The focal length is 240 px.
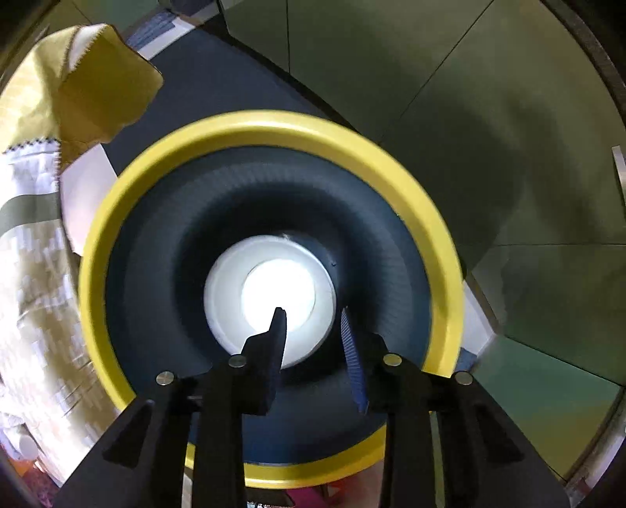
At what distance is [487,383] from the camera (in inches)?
24.31

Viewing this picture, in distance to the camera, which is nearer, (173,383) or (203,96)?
(173,383)

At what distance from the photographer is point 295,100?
65.7 centimetres

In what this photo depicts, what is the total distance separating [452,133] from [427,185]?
212 mm

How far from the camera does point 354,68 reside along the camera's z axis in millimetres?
395

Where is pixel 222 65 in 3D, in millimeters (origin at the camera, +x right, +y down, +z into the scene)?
(-304, -658, 589)

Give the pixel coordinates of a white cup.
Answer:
[270, 301]

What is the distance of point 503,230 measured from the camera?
0.39m

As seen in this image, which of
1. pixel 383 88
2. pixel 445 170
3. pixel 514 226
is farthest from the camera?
pixel 445 170

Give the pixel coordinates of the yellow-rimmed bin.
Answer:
[403, 175]

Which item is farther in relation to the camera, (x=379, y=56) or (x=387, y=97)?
(x=387, y=97)

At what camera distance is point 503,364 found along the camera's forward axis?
2.002 ft

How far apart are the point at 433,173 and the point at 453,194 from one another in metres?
0.07

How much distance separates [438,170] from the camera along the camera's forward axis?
0.46m

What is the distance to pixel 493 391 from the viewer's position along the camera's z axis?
1.841ft

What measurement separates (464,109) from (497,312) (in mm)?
641

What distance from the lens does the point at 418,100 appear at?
0.34 meters

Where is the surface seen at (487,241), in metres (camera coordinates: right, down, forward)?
(0.422, -0.039, 0.462)

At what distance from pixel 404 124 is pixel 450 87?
0.596ft
